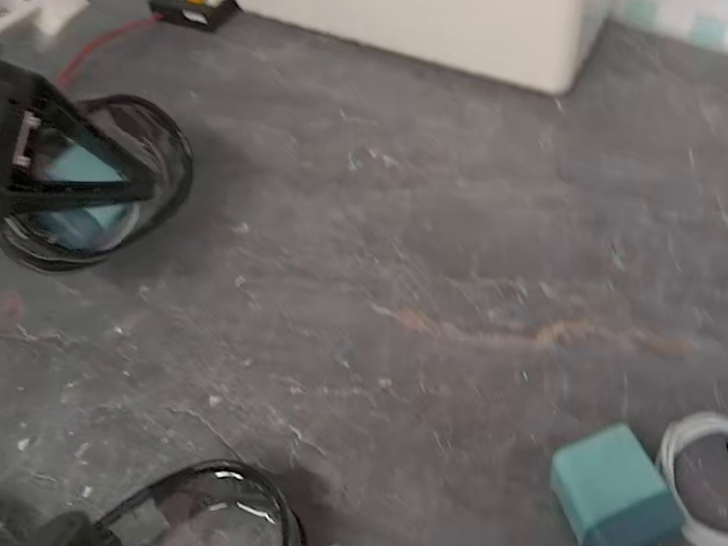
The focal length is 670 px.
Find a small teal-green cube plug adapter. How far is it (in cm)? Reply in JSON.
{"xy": [617, 504], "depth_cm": 28.4}
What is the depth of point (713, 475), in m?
0.318
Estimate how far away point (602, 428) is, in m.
0.336
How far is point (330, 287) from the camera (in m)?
0.400
